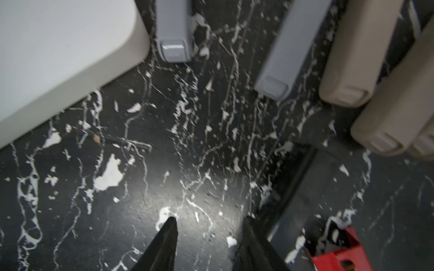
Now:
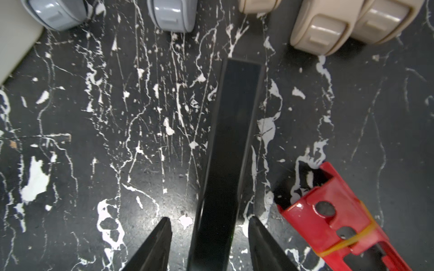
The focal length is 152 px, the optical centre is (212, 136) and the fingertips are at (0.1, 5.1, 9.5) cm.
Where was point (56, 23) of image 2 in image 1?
[173, 59]
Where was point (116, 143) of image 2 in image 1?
[190, 165]
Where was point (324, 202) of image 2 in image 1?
[348, 260]
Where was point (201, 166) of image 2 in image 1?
[255, 203]
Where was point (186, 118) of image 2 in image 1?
[253, 162]
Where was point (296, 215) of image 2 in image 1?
[325, 263]
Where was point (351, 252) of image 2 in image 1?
out of view
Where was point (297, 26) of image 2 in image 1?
[360, 124]
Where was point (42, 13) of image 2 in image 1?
[167, 50]
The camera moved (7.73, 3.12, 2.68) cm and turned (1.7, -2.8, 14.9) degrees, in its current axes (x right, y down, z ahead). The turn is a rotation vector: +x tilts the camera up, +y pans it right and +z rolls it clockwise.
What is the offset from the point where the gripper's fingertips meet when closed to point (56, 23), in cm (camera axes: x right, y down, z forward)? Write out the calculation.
Match in image 1: (173, 59)
Lens distortion: small
Without the rotation = (173, 59) rotated by (-1.7, 2.8, -14.9) degrees = (164, 77)
Parallax in x = 164 - 56 = 108 px
Pixels from centre = 164 - 212 = -48 px
Depth = (focal length * move right - pixels from centre * move ahead) / parallax = (152 * 7.73 - (-48) * 2.68) / 108 = (1174.96 - (-128.64)) / 108 = 1303.6 / 108 = 12.1 cm
Right of the camera ~ -12.4 cm
Down from the camera ~ -8.5 cm
Offset = (right, down, depth) - fingertips = (-12.4, -8.5, 12.1) - (0.1, 5.1, 9.5) = (-12.5, -13.6, 2.6) cm
Would the fingertips close on that exact spot? no
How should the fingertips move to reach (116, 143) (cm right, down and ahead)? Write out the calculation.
Match in image 1: (190, 165)
Lens distortion: small
Without the rotation = (190, 165) rotated by (-1.7, 2.8, -14.9) degrees = (206, 173)
Parallax in x = 206 - 116 = 90 px
Pixels from centre = 206 - 212 = -6 px
Depth = (focal length * move right - pixels from centre * move ahead) / parallax = (152 * 7.73 - (-6) * 2.68) / 90 = (1174.96 - (-16.08)) / 90 = 1191.04 / 90 = 13.2 cm
Right of the camera = (x - centre x) * depth / focal length = (116 - 212) * 13.2 / 152 = -8.3 cm
Down from the camera = (y - centre y) * depth / focal length = (143 - 136) * 13.2 / 152 = 0.6 cm
Offset = (right, down, depth) - fingertips = (-8.3, 0.6, 13.2) - (0.1, 5.1, 9.5) = (-8.4, -4.5, 3.7) cm
Would the fingertips close on that exact spot? no
